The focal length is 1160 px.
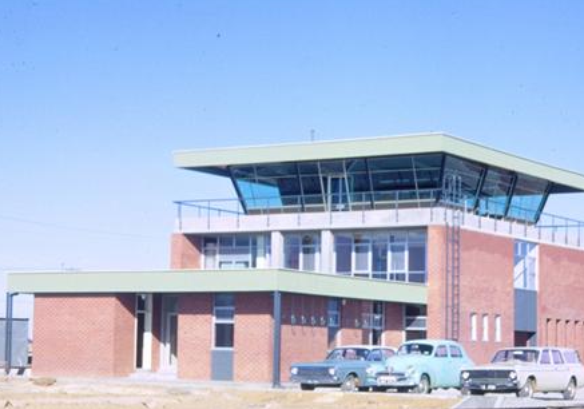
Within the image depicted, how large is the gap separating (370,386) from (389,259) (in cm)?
1782

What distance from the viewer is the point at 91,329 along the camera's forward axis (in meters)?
47.8

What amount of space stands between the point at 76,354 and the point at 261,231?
524 inches

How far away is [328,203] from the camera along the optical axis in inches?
2233

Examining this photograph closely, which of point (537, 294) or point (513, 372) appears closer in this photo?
point (513, 372)

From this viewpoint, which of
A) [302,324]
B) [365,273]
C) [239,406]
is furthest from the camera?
[365,273]

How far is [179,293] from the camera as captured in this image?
46.0m

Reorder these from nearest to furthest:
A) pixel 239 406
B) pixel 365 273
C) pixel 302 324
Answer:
pixel 239 406
pixel 302 324
pixel 365 273

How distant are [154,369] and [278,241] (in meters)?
11.1

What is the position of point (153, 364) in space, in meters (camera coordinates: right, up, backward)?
(-5.88, -6.76, -49.12)

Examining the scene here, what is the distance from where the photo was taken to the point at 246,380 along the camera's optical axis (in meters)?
43.8

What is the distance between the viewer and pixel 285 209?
5862 cm

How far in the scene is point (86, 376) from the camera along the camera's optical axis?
47493mm

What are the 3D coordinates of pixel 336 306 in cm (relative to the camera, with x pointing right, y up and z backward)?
(181, -419, -4756)

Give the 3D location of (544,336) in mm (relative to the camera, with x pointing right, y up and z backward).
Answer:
(13174, -6859, -60222)

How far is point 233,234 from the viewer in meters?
59.2

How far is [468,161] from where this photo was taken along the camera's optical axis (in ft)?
181

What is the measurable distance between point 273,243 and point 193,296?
39.9ft

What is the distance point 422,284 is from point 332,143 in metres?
8.25

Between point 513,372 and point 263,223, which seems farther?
point 263,223

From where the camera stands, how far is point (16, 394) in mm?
34346

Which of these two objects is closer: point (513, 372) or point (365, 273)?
point (513, 372)

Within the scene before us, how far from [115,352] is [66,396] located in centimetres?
1287
